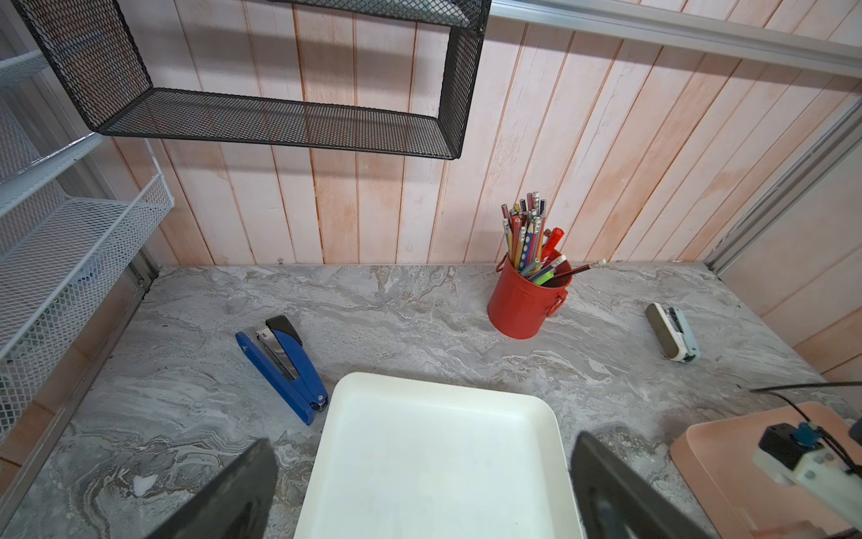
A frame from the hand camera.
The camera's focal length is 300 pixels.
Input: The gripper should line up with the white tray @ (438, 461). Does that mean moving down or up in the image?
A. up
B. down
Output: B
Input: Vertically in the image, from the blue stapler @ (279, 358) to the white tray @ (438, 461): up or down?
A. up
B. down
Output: B
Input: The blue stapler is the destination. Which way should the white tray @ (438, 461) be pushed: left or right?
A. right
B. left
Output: B
